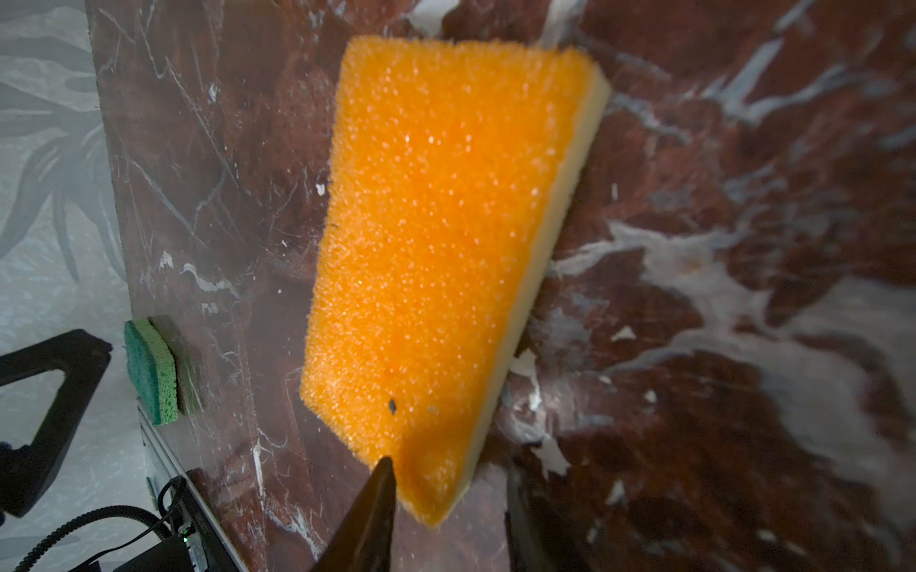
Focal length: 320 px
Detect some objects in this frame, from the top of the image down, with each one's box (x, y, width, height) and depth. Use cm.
1. orange sponge: [301, 37, 309, 489], 7.2 cm
2. green sponge: [124, 318, 54, 107], 32.2 cm

